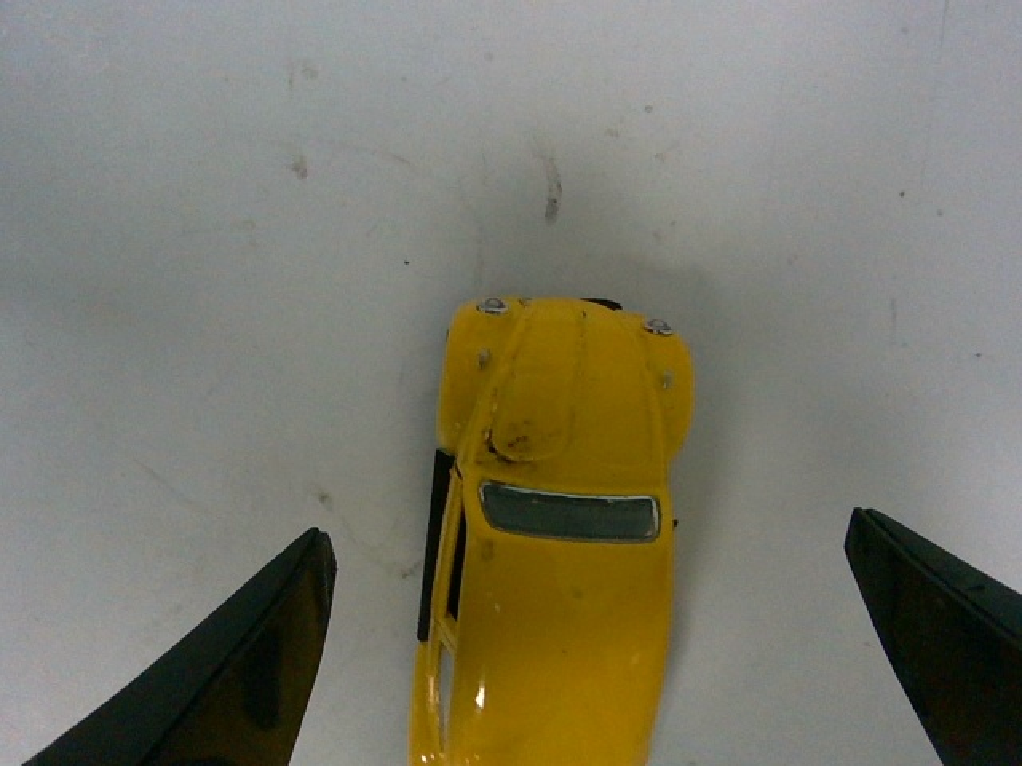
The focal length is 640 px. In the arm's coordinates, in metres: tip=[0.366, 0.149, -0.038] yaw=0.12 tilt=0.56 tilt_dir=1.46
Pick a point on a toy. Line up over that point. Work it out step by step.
Toy: at (551, 624)
Where the gripper would land: (561, 533)
Gap right in the picture ≈ -0.003 m
Gap up in the picture ≈ -0.013 m
Picture right, in the arm's axes = (cos(yaw), sin(yaw)) = (cos(0.12), sin(0.12)) = (0.993, 0.120)
Picture up, in the arm's axes = (-sin(yaw), cos(yaw)) = (-0.120, 0.993)
Move = gap right × picture right + gap up × picture up = -0.003 × (0.993, 0.120) + (-0.013) × (-0.120, 0.993) = (-0.001, -0.013) m
Target = tip + move = (0.366, 0.149) + (-0.001, -0.013) = (0.365, 0.136) m
Distance to move = √((-0.001)² + (-0.013)²) = 0.013 m
Lined up before the move (within 0.02 m)? 0.013 < 0.02, so yes
